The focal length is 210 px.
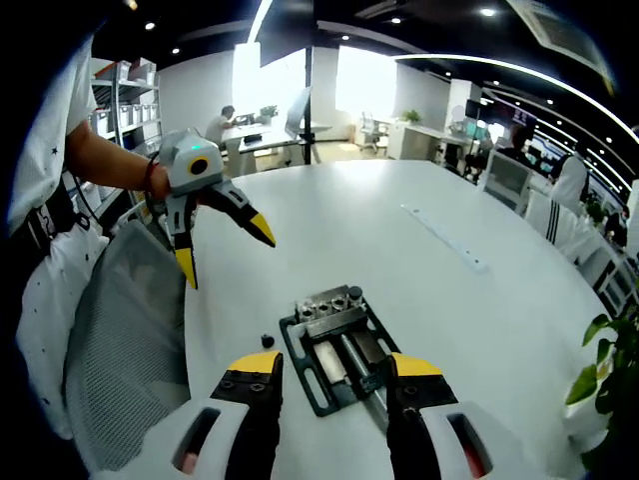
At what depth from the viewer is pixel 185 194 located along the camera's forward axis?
9.05 inches

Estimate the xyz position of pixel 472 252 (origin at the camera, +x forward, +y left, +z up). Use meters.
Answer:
(0.441, -0.360, 0.003)

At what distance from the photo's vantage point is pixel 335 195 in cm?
62.3

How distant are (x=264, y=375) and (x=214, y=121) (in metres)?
3.575

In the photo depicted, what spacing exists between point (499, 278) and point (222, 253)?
627 millimetres

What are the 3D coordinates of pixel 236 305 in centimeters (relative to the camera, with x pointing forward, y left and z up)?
(31.7, 15.0, -8.4)

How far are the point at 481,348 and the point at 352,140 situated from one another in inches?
191.92

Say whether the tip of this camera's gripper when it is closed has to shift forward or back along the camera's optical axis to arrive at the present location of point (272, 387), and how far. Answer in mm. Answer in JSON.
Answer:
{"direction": "back", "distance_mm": 53}

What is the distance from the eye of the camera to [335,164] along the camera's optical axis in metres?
0.866

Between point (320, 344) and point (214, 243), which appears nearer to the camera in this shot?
point (320, 344)

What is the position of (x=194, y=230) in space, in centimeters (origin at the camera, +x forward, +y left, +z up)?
(47.3, 34.8, 6.1)

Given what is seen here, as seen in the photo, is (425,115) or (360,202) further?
(425,115)

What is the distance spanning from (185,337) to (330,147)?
4.392 meters

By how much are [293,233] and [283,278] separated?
0.134m

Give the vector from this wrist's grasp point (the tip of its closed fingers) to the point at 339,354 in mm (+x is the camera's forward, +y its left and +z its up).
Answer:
(116, -11, -62)

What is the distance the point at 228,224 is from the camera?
0.492 m

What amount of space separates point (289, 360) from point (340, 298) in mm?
110

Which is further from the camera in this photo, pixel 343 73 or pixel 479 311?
pixel 343 73

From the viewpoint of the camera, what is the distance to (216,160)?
0.227m

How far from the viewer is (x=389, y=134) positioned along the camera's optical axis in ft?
11.156

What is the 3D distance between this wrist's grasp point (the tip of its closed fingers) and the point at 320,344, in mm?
135

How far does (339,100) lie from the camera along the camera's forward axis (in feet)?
11.946

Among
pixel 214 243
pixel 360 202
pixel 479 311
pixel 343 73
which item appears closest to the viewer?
pixel 479 311

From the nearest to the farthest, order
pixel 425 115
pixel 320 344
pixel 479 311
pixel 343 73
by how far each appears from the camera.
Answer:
pixel 320 344 → pixel 479 311 → pixel 343 73 → pixel 425 115

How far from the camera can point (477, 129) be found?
2.387 metres

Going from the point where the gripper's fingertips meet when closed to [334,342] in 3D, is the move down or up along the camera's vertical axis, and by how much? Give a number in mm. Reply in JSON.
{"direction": "down", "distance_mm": 51}

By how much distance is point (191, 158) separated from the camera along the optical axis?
0.195m
